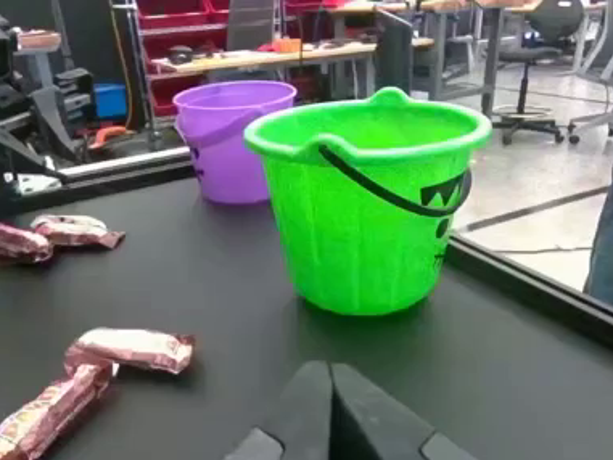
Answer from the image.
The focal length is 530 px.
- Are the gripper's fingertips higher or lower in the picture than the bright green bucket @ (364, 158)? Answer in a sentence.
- In the picture, the gripper's fingertips appear lower than the bright green bucket @ (364, 158).
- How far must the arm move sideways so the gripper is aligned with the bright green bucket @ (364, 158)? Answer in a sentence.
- The left/right gap between the gripper fingers and the bright green bucket measures 3.5cm right.
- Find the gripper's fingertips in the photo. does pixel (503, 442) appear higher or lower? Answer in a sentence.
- Pixel (503, 442) is lower in the photo.
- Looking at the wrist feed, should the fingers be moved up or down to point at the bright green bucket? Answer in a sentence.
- As shown by the wrist cam, the gripper reaches the bright green bucket in aim by moving up.
